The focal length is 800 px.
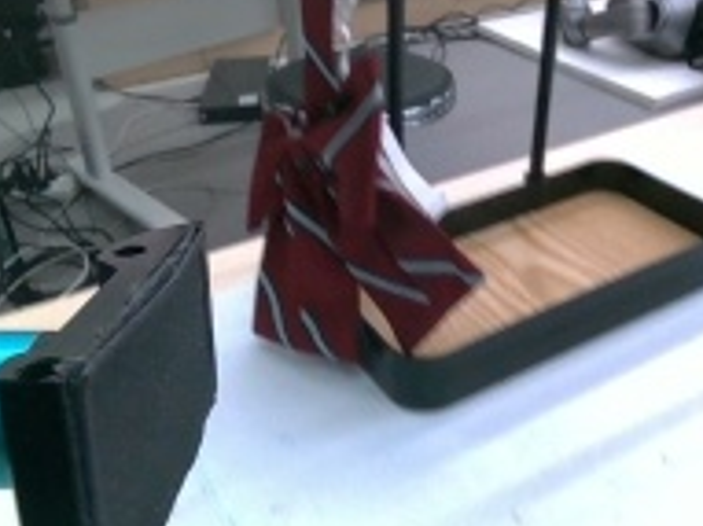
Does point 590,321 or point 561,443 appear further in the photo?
point 590,321

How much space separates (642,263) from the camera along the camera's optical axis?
1.296 ft

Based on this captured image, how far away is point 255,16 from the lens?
6.571ft

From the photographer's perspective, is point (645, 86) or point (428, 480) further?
point (645, 86)

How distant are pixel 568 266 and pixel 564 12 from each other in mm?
2440

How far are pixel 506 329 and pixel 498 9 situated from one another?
2.926 metres

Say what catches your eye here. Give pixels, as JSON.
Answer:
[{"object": "dark red striped tie", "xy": [340, 215]}]

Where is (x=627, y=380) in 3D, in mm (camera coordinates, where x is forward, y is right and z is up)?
(340, 119, -51)

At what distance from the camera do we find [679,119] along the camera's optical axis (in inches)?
23.77

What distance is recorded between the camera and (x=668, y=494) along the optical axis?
288mm

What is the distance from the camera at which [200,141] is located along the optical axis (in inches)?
86.83

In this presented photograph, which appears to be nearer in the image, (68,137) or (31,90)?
(68,137)

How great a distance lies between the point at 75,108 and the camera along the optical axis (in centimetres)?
178.1

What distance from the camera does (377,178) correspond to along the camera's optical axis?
11.00 inches

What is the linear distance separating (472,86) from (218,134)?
0.791m

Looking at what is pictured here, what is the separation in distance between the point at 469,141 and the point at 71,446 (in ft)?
6.876

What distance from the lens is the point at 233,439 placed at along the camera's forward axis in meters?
0.329

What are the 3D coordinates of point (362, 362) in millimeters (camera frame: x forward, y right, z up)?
(356, 5, -44)
